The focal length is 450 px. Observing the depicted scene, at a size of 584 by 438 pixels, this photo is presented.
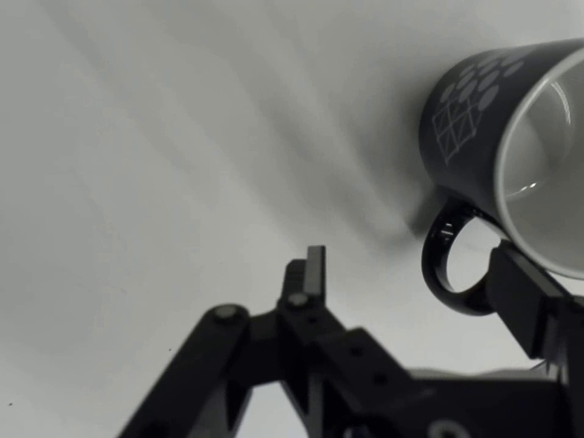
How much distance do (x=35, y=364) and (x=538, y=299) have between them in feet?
0.93

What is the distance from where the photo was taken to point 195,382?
91mm

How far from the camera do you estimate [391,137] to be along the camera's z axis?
0.769 ft

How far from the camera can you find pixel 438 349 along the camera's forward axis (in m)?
0.27

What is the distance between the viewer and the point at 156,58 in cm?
22.8

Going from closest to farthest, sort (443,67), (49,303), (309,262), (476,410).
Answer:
(476,410), (309,262), (443,67), (49,303)

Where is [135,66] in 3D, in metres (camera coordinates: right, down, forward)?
(-0.077, -0.076, 0.230)

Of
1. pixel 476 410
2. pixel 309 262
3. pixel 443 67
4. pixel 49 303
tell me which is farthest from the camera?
pixel 49 303

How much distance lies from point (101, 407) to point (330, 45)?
257 mm

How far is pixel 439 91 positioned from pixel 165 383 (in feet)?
0.60

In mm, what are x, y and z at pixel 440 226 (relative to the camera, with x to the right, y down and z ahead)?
(81, 4, 237)

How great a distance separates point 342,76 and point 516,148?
10.1cm

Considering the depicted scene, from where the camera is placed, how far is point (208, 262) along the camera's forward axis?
0.852 feet

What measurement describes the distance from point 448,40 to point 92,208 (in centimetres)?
20.7

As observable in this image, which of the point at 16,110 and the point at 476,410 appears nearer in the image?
the point at 476,410

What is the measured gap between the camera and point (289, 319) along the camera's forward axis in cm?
11.4

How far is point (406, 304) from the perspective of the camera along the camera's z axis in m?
0.26

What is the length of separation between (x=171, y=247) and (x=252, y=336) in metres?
0.15

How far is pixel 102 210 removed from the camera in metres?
0.25

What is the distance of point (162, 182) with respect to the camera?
247mm

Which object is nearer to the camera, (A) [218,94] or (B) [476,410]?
(B) [476,410]

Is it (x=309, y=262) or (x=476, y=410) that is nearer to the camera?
(x=476, y=410)

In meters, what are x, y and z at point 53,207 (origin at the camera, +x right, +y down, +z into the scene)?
(-0.129, -0.006, 0.253)
